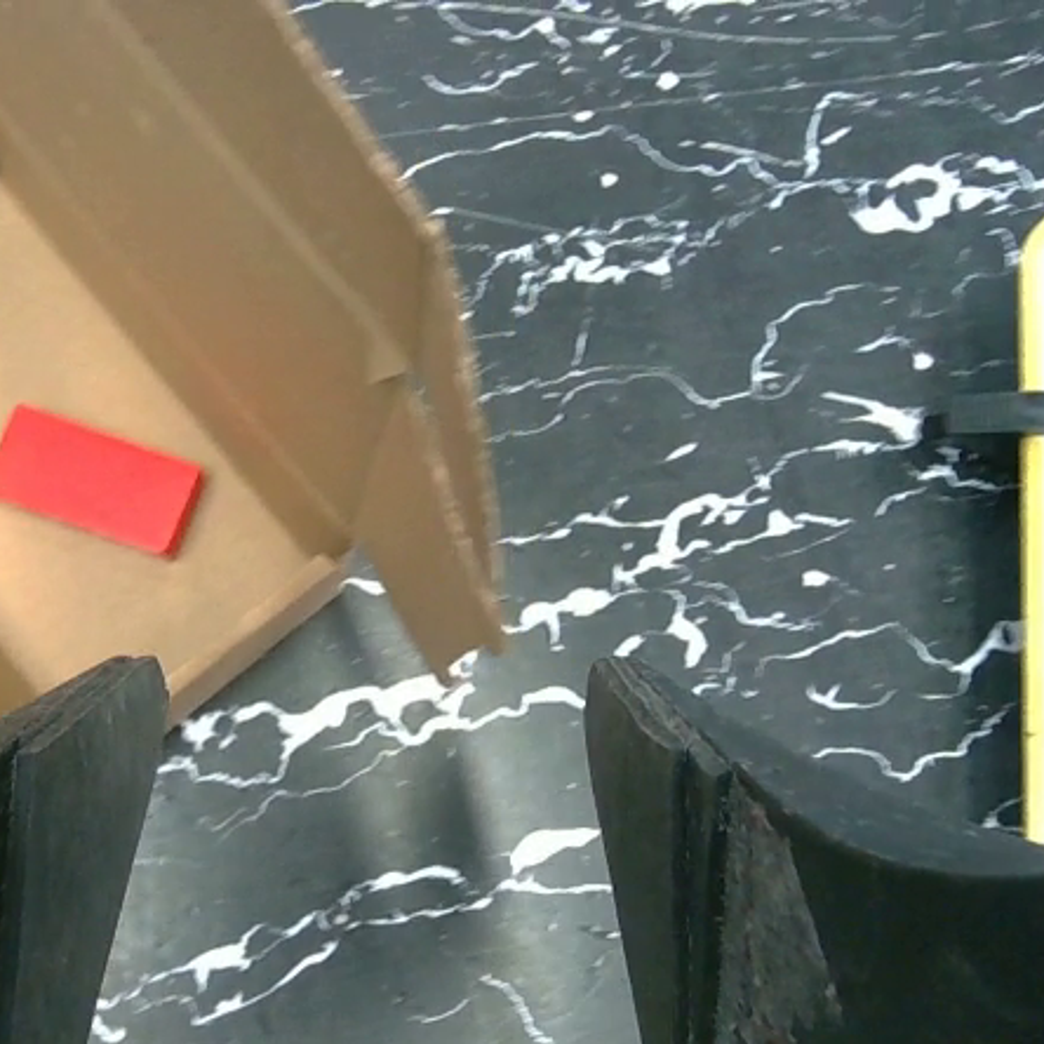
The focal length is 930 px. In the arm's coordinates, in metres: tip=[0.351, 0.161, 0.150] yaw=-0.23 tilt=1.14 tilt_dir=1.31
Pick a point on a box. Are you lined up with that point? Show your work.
Box: pixel (121, 217)
Going straight down, the gripper lands at: (350, 743)
Gap right in the image: about -0.058 m
Gap up in the image: about 0.117 m
Image right, in the arm's axes = (cos(yaw), sin(yaw)) = (cos(-0.23), sin(-0.23)) = (0.974, -0.228)
Image up, in the arm's axes = (-sin(yaw), cos(yaw)) = (0.228, 0.974)
Move = gap right * image right + gap up * image up = -0.058 * (0.974, -0.228) + 0.117 * (0.228, 0.974) = (-0.030, 0.127) m
Target = tip + move = (0.351, 0.161) + (-0.030, 0.127) = (0.321, 0.288) m
Distance to move = sqrt((-0.030)^2 + 0.127^2) = 0.130 m
Lined up (within 0.02 m)? 0.130 >= 0.02, so no
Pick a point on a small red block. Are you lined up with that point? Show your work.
Small red block: pixel (78, 476)
Going straight down, the gripper lands at: (350, 743)
Gap right in the image: about -0.080 m
Gap up in the image: about 0.075 m
Image right, in the arm's axes = (cos(yaw), sin(yaw)) = (cos(-0.23), sin(-0.23)) = (0.974, -0.228)
Image up, in the arm's axes = (-sin(yaw), cos(yaw)) = (0.228, 0.974)
Move = gap right * image right + gap up * image up = -0.080 * (0.974, -0.228) + 0.075 * (0.228, 0.974) = (-0.061, 0.091) m
Target = tip + move = (0.351, 0.161) + (-0.061, 0.091) = (0.290, 0.252) m
Distance to move = sqrt((-0.061)^2 + 0.091^2) = 0.110 m
Lined up (within 0.02 m)? 0.110 >= 0.02, so no
